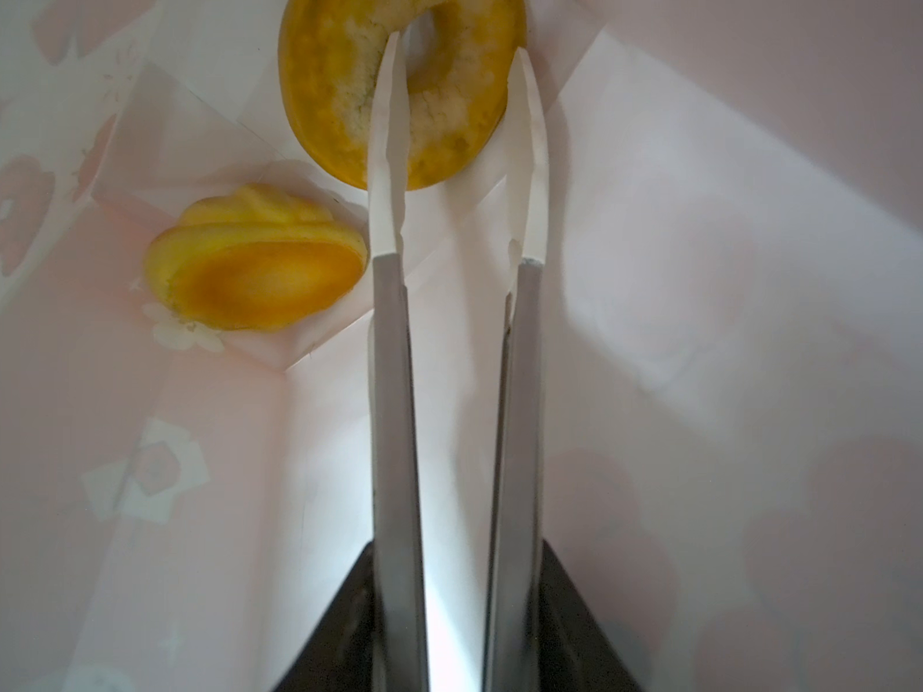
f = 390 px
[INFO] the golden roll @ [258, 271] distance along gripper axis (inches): 4.4
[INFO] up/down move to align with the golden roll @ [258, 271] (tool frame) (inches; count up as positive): 1.2
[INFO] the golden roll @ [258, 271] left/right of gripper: left
